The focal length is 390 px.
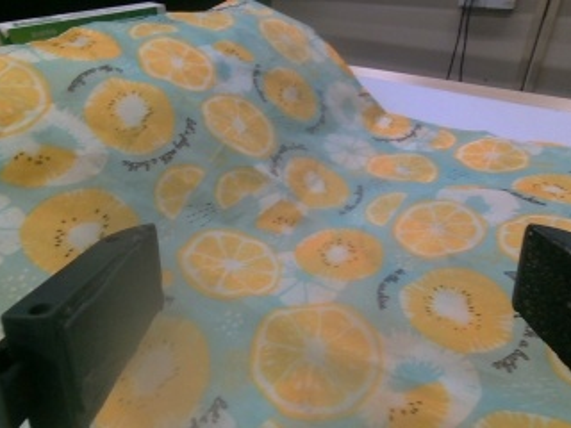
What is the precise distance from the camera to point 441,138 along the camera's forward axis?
0.296 m

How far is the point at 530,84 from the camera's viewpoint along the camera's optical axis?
130.0cm

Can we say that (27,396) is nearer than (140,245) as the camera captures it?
Yes

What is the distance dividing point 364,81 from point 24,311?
1.445ft

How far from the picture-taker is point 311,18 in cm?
165.7

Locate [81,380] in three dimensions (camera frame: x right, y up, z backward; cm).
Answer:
(-3.1, -2.6, -6.1)

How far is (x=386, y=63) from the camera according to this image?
1.563 meters

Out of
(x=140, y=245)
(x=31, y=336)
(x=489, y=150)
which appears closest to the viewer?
(x=31, y=336)

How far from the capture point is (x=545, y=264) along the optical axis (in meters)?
0.077

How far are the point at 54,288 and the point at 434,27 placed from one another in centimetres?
160.3

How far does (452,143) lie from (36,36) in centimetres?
35.5

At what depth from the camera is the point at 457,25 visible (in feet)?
4.388

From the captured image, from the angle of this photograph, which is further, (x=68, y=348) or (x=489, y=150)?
(x=489, y=150)

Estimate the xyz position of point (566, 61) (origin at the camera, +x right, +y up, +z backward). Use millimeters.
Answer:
(913, 496, -1209)

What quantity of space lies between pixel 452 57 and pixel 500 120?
1.241 meters

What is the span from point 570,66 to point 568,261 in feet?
4.977

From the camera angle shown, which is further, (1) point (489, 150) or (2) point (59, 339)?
(1) point (489, 150)

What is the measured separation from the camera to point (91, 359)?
6.4 cm

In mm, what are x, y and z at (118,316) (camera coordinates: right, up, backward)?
(-31, -19, -73)

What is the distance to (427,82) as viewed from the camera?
1.616 feet

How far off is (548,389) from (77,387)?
150 mm

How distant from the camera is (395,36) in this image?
1.486 metres

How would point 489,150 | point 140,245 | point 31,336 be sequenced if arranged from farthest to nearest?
1. point 489,150
2. point 140,245
3. point 31,336
